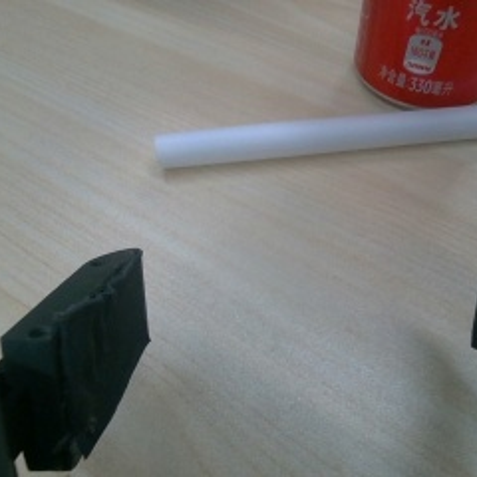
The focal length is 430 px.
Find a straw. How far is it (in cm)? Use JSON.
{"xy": [313, 136], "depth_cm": 15.3}
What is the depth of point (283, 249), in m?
0.133
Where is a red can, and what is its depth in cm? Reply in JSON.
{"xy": [436, 46], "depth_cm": 13.9}
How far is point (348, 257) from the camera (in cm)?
13.1
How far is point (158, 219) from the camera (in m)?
0.140
